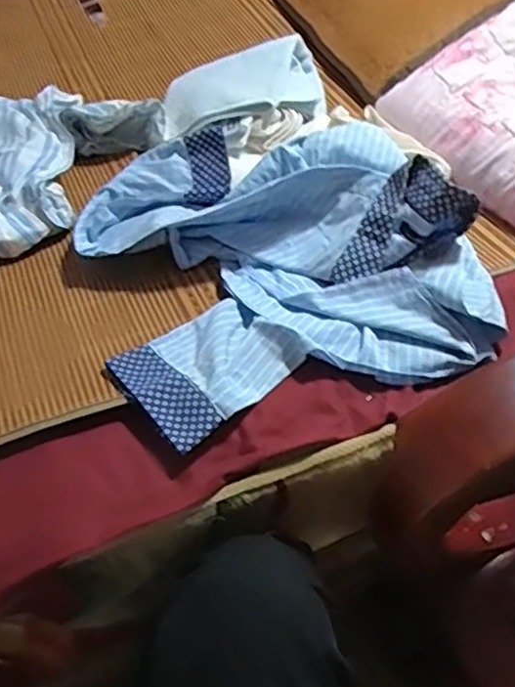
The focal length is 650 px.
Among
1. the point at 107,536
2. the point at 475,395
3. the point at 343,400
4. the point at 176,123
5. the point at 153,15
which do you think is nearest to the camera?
the point at 475,395

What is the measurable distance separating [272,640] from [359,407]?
0.731 ft

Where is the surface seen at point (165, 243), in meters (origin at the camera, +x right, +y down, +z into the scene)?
(-0.102, -0.110, 0.717)

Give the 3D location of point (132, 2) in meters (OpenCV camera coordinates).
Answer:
(-0.222, -0.602, 1.153)

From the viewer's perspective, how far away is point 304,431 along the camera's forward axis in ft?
1.886

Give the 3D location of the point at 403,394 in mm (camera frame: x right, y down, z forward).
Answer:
(131, 47, 595)

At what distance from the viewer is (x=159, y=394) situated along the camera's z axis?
574mm

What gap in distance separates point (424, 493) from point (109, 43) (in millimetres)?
977

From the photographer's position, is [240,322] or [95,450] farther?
[240,322]

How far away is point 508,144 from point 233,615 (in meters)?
0.577

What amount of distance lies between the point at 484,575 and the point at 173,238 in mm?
454

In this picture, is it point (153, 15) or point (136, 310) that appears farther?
point (153, 15)

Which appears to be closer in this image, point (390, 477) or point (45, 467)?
point (390, 477)

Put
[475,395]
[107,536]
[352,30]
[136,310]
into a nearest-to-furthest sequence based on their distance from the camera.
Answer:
[475,395] < [107,536] < [136,310] < [352,30]

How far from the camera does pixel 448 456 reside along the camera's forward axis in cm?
46.0

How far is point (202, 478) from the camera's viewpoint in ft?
1.805

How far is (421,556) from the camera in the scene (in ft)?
1.702

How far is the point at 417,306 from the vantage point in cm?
61.9

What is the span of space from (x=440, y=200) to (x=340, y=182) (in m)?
0.123

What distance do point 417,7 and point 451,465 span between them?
2.644ft

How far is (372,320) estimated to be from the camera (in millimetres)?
624

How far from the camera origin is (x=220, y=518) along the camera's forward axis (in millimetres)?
558

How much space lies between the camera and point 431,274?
0.618m
